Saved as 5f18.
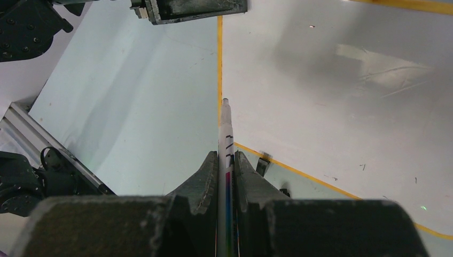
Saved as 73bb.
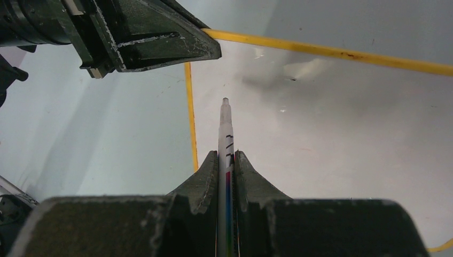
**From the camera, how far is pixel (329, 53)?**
~170 mm

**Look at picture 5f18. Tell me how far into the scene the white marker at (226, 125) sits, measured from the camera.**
~153 mm

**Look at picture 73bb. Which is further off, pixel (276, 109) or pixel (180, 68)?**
pixel (180, 68)

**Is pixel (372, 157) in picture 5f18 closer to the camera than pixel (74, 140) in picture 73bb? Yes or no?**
yes

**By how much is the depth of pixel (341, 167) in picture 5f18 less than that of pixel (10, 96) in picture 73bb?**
213 mm

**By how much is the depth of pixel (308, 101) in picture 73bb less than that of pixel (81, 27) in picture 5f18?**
332 mm

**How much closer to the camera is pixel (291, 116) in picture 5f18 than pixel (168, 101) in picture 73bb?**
133 mm

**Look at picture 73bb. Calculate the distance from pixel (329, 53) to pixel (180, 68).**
~283 mm

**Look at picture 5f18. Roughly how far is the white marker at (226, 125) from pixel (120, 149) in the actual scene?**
~346 mm

